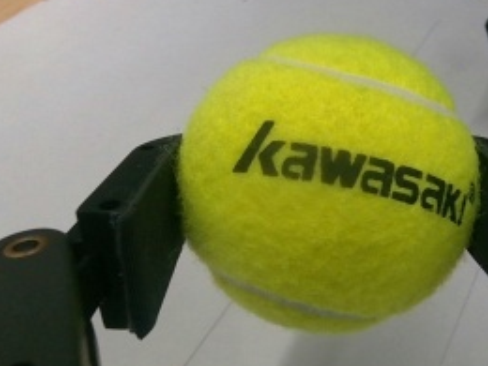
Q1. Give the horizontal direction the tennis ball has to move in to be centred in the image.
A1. Left.

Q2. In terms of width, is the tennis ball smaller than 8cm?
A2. Yes.

